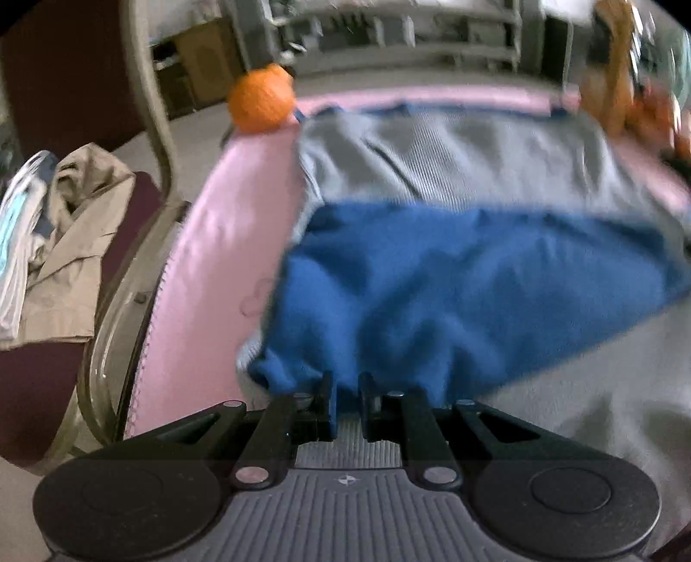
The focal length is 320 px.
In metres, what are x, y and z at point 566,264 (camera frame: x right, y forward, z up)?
(0.166, 0.202, 0.030)

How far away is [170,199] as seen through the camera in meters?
0.34

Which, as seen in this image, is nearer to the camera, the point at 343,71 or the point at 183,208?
the point at 183,208

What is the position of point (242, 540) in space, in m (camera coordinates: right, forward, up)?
(-0.017, 0.040, -0.039)

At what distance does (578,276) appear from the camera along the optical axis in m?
0.20

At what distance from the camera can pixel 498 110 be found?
374 millimetres

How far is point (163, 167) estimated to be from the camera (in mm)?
343

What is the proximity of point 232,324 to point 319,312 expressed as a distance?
74 millimetres

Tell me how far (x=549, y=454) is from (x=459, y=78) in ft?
7.12

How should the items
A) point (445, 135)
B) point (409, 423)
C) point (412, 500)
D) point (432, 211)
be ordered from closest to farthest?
point (412, 500), point (409, 423), point (432, 211), point (445, 135)

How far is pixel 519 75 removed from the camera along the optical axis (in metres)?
1.60

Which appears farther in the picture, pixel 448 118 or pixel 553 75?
pixel 553 75

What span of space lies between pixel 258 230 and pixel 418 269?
0.485ft

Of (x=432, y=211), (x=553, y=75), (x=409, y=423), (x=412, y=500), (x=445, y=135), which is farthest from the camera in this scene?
(x=553, y=75)

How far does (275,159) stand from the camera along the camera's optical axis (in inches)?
13.64

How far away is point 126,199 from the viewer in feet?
0.86

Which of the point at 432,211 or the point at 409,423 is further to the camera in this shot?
the point at 432,211

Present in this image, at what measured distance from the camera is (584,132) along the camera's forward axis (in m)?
0.30

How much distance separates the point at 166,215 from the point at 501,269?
335 mm

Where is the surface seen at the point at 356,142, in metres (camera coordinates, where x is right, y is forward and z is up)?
(0.009, 0.314, 0.173)

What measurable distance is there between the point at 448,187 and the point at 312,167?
0.13m

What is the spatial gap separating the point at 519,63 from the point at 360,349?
2486 millimetres

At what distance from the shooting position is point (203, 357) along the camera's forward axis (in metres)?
0.20
